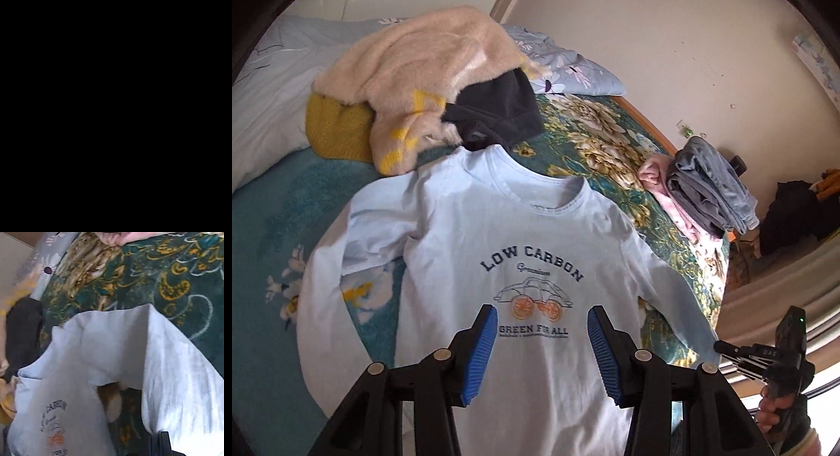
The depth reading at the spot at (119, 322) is 27.1 cm.
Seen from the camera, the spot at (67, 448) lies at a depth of 28.8 cm.
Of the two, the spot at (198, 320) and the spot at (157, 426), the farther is the spot at (198, 320).
